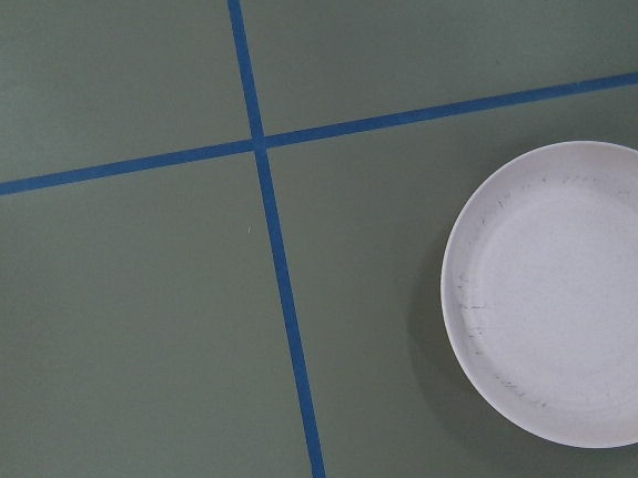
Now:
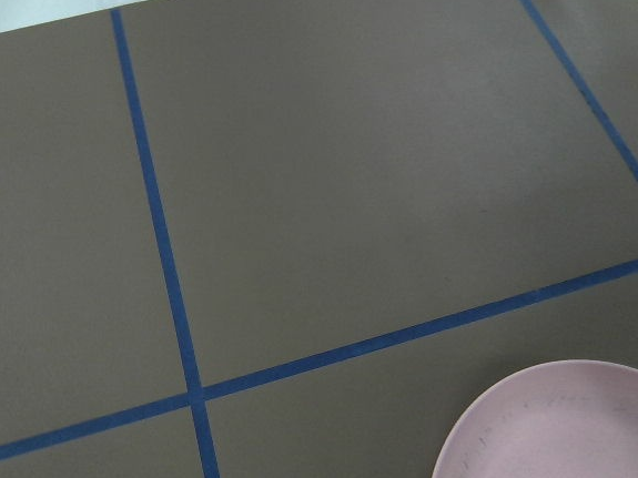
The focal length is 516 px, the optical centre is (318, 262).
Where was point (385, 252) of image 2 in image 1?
[442, 30]
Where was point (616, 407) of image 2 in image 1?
[621, 189]
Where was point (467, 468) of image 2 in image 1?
[484, 223]
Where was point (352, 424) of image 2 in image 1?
[391, 180]
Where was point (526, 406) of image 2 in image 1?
[544, 179]
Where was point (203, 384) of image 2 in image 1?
[265, 134]
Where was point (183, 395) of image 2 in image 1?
[248, 141]
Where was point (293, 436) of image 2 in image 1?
[340, 185]
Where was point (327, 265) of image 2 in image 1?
[386, 37]
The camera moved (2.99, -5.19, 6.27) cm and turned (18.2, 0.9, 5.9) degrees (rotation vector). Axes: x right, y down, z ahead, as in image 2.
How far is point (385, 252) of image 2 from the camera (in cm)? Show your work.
In image 1: (442, 30)
Lens distortion: small
Corrected for the turn = (442, 30) rotated by (-18.2, -0.9, -5.9) degrees = (409, 198)
Disparity in y = 198 - 252 = -54 px
Pixels from centre = 198 - 262 = -64 px
Depth = (focal length * move down - pixels from centre * move ahead) / disparity = (516 * (-5.19) - (-64) * 6.27) / (-54) = (-2678.04 - (-401.28)) / (-54) = -2276.76 / (-54) = 42.2 cm
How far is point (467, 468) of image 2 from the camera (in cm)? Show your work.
In image 1: (484, 223)
Lens distortion: small
Corrected for the turn = (484, 223) rotated by (-18.2, -0.9, -5.9) degrees = (482, 372)
Disparity in y = 372 - 468 = -96 px
Pixels from centre = 372 - 262 = 110 px
Depth = (focal length * move down - pixels from centre * move ahead) / disparity = (516 * (-5.19) - 110 * 6.27) / (-96) = (-2678.04 - 689.7) / (-96) = -3367.74 / (-96) = 35.1 cm
